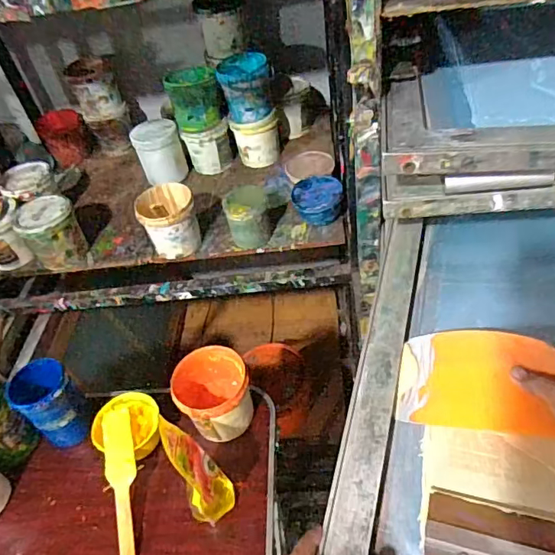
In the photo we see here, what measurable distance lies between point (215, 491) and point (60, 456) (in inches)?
12.88

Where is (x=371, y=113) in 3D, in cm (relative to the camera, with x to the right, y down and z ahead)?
(10.3, -17.9, 54.0)

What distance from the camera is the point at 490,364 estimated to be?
1.570 ft

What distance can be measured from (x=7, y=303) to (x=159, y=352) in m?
0.52

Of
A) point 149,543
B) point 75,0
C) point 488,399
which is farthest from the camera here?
point 149,543

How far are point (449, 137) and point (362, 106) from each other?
4.46 inches

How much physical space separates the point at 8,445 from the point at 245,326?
3.228ft

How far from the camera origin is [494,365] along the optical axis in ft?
1.56

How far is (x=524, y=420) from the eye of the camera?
45.6cm

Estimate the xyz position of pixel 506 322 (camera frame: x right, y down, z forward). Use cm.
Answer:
(25.3, 4.9, 54.7)

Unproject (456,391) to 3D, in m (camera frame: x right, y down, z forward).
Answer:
(0.178, 0.113, 0.491)

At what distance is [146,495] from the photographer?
81.7 cm

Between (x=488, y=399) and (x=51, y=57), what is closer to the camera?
(x=488, y=399)

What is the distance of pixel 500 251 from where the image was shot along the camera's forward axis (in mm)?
594

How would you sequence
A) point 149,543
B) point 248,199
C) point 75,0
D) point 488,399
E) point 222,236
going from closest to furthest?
point 488,399
point 75,0
point 149,543
point 248,199
point 222,236

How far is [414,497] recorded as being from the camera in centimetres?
44.6

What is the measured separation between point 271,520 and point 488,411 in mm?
439

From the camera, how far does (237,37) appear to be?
45.60 inches

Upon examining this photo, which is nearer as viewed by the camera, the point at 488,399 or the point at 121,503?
the point at 488,399

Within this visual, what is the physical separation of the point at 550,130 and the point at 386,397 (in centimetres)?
29.1

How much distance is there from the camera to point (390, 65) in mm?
531

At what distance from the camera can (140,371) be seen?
5.072ft

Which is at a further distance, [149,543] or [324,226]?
[324,226]
